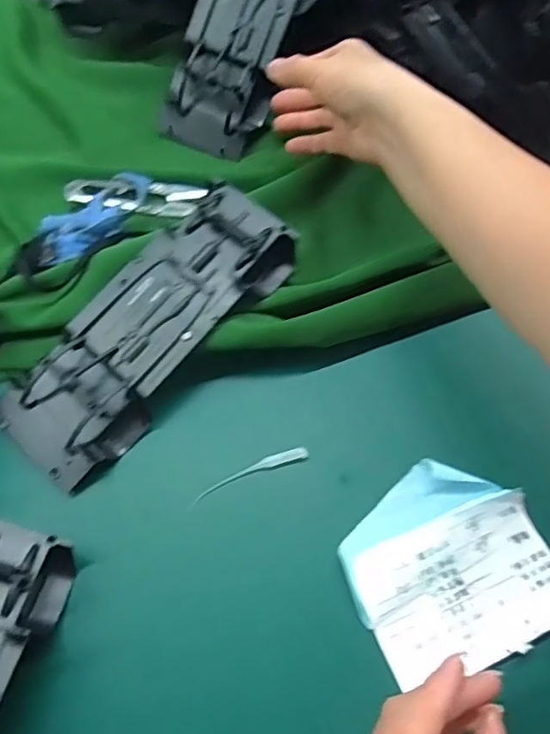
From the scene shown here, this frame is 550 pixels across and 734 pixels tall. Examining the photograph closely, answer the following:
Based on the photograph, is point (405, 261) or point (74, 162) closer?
point (405, 261)

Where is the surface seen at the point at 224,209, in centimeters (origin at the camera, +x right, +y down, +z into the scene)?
(-3.0, -9.3, 33.1)

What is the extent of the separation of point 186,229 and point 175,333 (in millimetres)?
65

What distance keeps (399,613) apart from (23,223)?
34.0 centimetres

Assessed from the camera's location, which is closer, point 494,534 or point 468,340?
point 494,534

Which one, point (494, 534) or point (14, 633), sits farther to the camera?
point (494, 534)

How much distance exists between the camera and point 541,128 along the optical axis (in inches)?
14.81

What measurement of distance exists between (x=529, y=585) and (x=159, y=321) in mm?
239

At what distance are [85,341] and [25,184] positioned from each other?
0.156 m

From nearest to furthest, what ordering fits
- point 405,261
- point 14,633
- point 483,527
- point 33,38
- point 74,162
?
point 14,633 < point 483,527 < point 405,261 < point 74,162 < point 33,38

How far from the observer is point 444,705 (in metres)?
0.196

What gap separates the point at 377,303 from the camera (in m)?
0.323

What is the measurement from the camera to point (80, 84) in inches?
17.93

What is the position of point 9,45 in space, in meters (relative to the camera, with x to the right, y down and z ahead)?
(-0.225, -0.273, 0.474)

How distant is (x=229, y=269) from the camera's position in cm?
32.3

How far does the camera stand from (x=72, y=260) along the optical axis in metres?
0.343

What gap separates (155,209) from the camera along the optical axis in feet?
1.308

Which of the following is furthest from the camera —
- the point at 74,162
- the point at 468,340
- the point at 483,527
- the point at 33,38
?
the point at 33,38

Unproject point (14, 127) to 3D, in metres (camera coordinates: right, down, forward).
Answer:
(-0.200, -0.183, 0.427)

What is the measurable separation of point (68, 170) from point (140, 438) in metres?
0.219

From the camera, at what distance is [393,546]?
0.914ft

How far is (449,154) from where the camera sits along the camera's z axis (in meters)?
0.281

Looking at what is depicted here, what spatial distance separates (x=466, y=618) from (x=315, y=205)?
0.874 ft
